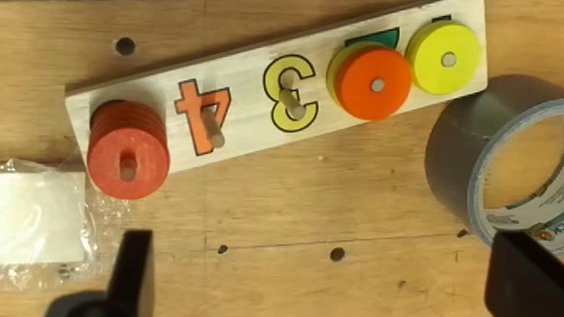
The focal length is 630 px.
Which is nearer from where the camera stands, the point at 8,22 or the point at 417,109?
the point at 8,22

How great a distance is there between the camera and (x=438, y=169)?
36.0 centimetres

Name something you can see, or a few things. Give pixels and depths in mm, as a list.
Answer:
- pale wooden peg board (247, 97): 318 mm

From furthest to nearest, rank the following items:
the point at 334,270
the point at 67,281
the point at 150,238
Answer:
the point at 334,270 > the point at 67,281 > the point at 150,238

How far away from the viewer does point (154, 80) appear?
304 mm

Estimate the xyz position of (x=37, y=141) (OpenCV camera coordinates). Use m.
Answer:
(-0.127, -0.009, 0.315)

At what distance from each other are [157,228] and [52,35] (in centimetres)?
12.1

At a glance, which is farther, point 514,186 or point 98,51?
point 514,186

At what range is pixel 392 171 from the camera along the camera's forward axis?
1.220ft

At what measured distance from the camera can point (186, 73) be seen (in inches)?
12.06

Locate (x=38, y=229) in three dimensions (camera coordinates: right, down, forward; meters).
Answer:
(-0.122, 0.036, 0.303)

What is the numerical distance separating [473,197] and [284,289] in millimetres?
124

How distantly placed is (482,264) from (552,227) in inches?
2.43

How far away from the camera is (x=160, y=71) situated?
304 millimetres

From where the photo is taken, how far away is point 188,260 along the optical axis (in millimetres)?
363

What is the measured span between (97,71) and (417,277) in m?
0.232

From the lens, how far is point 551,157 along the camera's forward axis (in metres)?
0.392

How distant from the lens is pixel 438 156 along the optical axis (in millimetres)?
359
